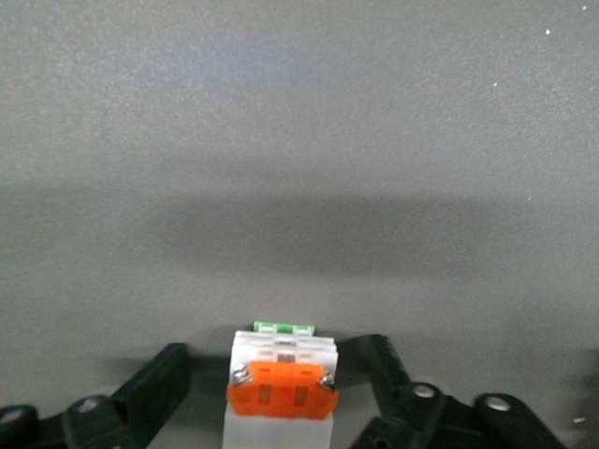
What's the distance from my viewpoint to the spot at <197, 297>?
13.9 cm
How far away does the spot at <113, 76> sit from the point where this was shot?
12.1 cm
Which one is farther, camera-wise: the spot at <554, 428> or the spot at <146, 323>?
The spot at <554, 428>
